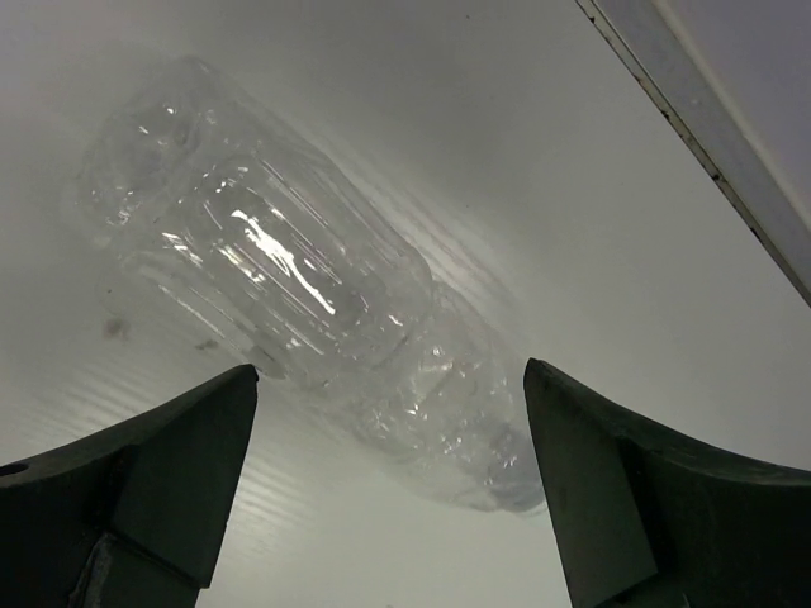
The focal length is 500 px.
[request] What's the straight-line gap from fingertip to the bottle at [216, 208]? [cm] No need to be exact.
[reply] My estimate: 9 centimetres.
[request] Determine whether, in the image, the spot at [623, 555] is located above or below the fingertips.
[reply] The spot at [623, 555] appears below the fingertips in the image.
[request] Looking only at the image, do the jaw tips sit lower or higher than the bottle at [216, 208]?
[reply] In the image, the jaw tips appear lower than the bottle at [216, 208].
